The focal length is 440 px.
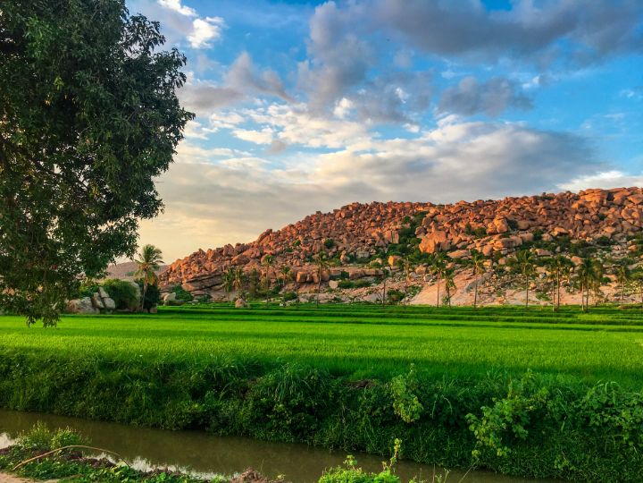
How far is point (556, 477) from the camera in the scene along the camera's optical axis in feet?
33.2

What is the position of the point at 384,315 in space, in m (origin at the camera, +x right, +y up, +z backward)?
(7.93, -9.28, -54.84)

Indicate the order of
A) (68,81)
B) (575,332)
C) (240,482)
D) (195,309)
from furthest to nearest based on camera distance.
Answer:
(195,309)
(575,332)
(68,81)
(240,482)

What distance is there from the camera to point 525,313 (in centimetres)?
5653

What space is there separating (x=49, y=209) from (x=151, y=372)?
20.6 feet

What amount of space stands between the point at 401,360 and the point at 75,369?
38.3 feet

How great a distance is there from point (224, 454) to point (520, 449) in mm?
7418

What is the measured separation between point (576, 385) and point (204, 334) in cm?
2027

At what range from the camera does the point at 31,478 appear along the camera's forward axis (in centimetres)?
767

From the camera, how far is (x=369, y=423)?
11492 mm

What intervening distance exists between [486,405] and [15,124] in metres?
14.0

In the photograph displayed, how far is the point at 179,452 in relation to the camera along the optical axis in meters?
11.7

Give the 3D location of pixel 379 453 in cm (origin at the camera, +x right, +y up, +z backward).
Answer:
(149, -546, -1126)

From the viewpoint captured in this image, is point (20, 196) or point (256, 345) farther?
point (256, 345)

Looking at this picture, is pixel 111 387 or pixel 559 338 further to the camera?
pixel 559 338

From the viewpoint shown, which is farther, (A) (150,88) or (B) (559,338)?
(B) (559,338)

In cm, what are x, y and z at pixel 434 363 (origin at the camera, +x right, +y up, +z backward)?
(416, -448, -1602)

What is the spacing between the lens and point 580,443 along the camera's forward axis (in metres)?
10.3

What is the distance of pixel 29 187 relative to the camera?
1142 centimetres

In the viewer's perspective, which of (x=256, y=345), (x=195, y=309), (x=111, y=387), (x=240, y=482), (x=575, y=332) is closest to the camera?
(x=240, y=482)

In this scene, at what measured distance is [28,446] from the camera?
9.28 metres

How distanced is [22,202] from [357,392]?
1001cm

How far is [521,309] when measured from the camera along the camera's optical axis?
219 feet
